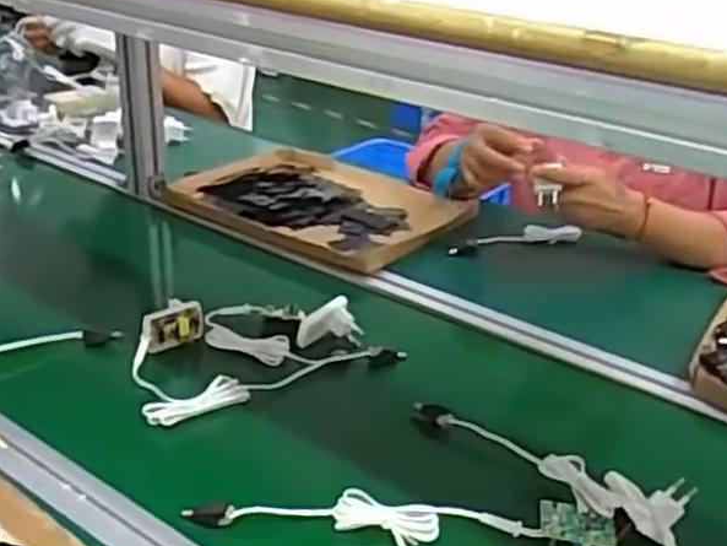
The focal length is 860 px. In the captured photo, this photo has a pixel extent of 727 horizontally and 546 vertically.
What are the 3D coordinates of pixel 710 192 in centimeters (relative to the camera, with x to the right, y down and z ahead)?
(48.8, -11.4, 119.5)

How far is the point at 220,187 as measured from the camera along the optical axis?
1.265 meters

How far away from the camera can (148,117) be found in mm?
1198

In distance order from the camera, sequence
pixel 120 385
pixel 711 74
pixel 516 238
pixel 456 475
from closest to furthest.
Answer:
pixel 711 74 < pixel 456 475 < pixel 120 385 < pixel 516 238

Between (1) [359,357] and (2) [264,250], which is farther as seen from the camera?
(2) [264,250]

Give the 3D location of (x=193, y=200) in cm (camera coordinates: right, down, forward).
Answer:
(-23.3, -9.9, 117.9)

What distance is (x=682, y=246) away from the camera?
108.3 cm

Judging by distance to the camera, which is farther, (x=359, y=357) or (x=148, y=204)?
(x=148, y=204)

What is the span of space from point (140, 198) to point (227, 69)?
63.7cm

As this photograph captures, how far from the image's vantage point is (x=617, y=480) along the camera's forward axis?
66.8 centimetres

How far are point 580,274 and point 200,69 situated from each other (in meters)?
1.036

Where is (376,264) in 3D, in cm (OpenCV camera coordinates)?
(1.6, -1.0, 103.3)

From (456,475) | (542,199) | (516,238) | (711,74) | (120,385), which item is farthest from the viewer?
(516,238)

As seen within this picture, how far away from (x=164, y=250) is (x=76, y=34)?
0.710 meters

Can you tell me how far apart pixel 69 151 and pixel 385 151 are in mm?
945

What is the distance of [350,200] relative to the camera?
122.5 centimetres

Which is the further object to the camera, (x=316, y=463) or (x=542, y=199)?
(x=542, y=199)

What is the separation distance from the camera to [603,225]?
108.3 centimetres

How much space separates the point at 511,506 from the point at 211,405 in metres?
0.278

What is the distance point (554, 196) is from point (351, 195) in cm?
33.1

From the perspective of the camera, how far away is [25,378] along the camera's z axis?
867mm

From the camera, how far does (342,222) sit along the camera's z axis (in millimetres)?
1161

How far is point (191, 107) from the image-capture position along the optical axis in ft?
5.889
